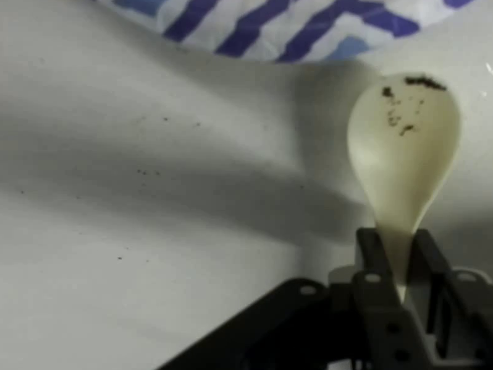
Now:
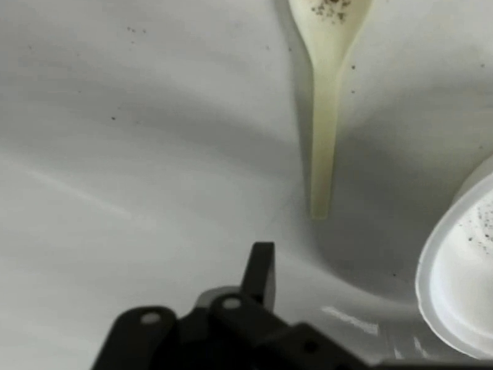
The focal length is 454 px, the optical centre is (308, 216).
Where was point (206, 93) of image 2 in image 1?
[228, 231]
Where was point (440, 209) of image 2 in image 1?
hidden
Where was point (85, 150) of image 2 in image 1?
[87, 288]
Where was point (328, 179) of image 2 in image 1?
hidden
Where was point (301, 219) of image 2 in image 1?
hidden
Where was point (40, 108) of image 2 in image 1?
[35, 250]
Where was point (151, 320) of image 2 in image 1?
on the gripper
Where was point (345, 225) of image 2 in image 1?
hidden
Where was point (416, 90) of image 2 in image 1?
[470, 223]
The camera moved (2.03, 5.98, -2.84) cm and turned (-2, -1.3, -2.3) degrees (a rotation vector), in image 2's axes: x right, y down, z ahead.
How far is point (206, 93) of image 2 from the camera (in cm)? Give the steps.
Same point in image 1: (228, 231)
Lens distortion: small
Without the rotation = (228, 231) rotated by (2, 1.3, 2.3) degrees = (238, 212)
Disparity in y = 212 - 93 = 119 px
Pixels from centre = 212 - 216 = -4 px
Depth = (focal length · move down - pixels from centre · move ahead) / disparity = (454 · 5.98 - (-4) · (-2.84)) / 119 = (2714.92 - 11.36) / 119 = 2703.56 / 119 = 22.7 cm
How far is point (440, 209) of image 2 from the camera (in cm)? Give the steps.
Same point in image 1: hidden, so can't triangulate
Depth by eye ≈ 26.2 cm
